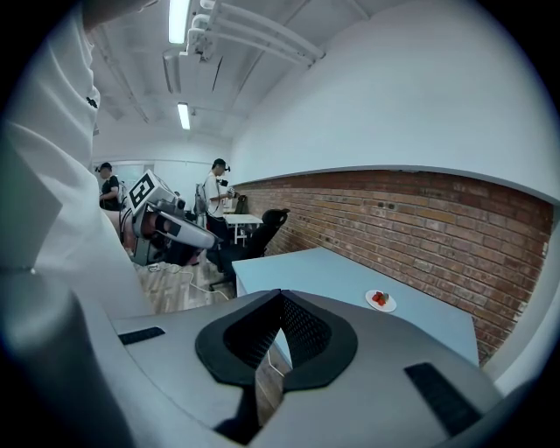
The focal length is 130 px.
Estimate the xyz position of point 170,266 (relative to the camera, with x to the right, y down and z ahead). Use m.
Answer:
(-1.785, 0.671, 1.697)

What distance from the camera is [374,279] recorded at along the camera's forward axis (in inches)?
26.11

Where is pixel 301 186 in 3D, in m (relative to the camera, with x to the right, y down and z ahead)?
(0.215, -0.412, 1.400)

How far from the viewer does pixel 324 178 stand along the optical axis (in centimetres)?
114.0

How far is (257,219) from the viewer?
7.624 feet

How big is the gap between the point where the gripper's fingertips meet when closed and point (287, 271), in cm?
65.6

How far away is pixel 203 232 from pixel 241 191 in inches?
133.64

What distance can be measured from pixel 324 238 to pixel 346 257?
0.870 feet

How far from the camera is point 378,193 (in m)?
0.752

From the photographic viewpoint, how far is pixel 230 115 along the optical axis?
2.544 metres

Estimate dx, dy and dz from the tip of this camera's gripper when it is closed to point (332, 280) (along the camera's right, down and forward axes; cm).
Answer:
(28.6, 25.2, 55.6)

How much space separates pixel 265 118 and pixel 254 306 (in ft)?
8.320

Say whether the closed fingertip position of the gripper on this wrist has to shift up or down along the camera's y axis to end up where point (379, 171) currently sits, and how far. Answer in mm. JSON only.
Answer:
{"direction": "up", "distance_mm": 411}

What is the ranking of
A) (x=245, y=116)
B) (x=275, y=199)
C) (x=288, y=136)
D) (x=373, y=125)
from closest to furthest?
(x=373, y=125), (x=288, y=136), (x=275, y=199), (x=245, y=116)

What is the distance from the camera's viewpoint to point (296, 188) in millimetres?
1479

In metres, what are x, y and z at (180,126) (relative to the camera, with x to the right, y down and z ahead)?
(-3.116, -3.033, 2.920)

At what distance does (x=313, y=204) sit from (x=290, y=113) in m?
1.139

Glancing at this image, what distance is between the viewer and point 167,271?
1.557 metres

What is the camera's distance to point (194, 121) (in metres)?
2.642

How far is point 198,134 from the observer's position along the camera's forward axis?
330.9cm

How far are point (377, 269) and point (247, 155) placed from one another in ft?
9.293

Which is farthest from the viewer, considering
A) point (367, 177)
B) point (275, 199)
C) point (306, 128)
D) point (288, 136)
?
point (275, 199)

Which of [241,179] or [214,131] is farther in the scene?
[214,131]

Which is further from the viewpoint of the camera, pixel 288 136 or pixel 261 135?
pixel 261 135

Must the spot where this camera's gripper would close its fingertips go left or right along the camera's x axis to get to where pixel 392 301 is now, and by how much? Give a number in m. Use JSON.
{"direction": "right", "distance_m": 0.518}

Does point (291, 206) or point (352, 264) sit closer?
point (352, 264)

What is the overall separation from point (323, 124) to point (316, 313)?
4.211 ft
